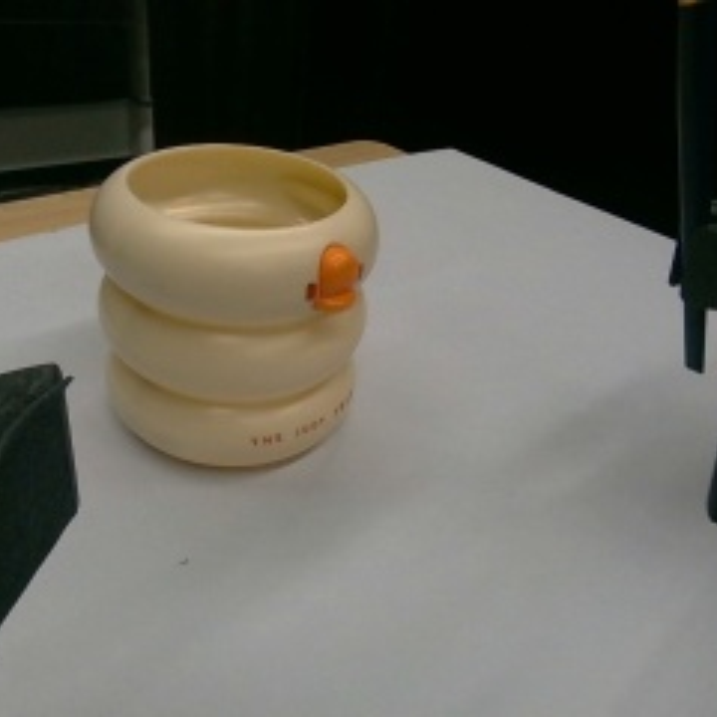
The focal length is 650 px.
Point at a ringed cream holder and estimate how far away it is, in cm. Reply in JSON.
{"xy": [270, 342], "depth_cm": 21.8}
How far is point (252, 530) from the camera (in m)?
0.231
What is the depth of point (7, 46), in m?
1.460
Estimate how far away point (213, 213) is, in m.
0.268
